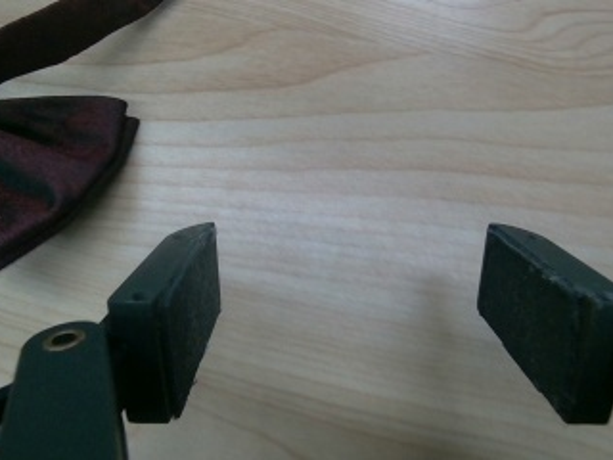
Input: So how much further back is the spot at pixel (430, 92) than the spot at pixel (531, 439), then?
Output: approx. 2.8 centimeters
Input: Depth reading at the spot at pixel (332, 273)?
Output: approx. 12.2 centimeters
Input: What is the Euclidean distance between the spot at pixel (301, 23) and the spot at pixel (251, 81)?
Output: approx. 2.9 centimeters
